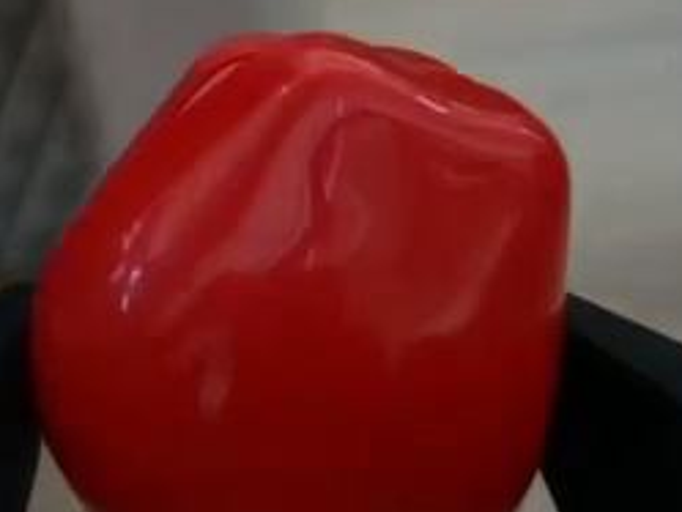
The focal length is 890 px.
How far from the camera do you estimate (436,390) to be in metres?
0.079

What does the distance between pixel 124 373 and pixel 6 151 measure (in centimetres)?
15.0

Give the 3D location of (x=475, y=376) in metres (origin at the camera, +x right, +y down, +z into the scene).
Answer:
(0.011, 0.010, 0.081)

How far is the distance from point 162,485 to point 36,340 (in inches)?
0.76

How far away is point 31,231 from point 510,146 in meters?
0.184

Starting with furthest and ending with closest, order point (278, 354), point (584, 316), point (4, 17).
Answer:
point (4, 17) → point (584, 316) → point (278, 354)

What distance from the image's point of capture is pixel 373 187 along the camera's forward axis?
0.077 metres

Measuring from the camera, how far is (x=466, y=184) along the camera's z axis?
0.262ft

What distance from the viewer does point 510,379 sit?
8.3 centimetres

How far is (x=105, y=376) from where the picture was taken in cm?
7.8

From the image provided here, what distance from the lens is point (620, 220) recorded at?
13.19 inches

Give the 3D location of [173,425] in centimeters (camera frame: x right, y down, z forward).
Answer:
(-1.5, 1.5, 7.7)

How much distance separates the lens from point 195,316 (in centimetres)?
7.6

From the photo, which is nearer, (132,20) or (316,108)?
(316,108)

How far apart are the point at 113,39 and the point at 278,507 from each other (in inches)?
5.14

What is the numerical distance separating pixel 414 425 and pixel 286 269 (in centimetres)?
1.7

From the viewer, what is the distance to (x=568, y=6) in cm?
45.9

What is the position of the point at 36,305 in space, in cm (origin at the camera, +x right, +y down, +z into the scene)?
(-3.0, 0.5, 8.6)

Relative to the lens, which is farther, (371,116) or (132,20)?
(132,20)

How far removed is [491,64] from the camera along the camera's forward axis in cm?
40.7

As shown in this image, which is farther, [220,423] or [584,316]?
[584,316]

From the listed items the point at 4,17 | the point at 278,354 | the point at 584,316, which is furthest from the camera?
the point at 4,17
